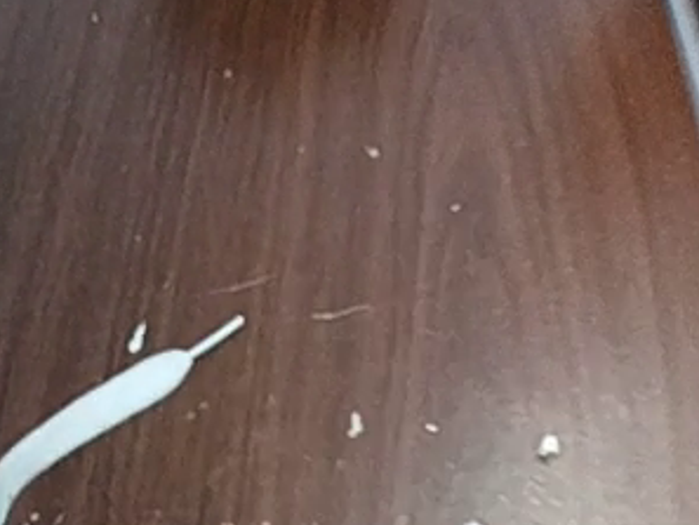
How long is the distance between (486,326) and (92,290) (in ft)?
0.37

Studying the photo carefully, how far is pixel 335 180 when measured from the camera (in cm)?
24.5

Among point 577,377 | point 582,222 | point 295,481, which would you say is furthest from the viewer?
point 582,222

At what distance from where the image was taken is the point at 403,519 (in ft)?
0.64

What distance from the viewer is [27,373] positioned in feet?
0.68

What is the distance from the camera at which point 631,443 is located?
0.21 meters

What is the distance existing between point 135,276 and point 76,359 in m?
0.03

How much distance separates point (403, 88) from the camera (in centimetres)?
26.6

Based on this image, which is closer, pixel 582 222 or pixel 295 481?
pixel 295 481

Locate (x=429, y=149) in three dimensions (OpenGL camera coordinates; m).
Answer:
(0.026, 0.036, -0.253)

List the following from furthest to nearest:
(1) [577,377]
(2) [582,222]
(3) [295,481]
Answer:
1. (2) [582,222]
2. (1) [577,377]
3. (3) [295,481]

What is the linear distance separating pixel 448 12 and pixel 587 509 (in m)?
0.18

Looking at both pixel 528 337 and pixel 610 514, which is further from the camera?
pixel 528 337

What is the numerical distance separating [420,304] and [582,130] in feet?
0.30

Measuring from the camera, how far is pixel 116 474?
0.637 ft

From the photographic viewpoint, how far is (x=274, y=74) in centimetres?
26.6

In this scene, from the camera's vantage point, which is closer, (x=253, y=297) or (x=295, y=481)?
(x=295, y=481)

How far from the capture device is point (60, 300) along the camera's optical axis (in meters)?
0.22

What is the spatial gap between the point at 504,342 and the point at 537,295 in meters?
0.02

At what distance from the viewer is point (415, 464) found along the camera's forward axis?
20.2cm

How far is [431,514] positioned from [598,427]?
5.4 centimetres

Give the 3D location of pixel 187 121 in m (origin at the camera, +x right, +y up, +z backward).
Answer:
(-0.052, 0.047, -0.253)

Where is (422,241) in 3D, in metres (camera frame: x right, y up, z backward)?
(0.022, 0.006, -0.236)
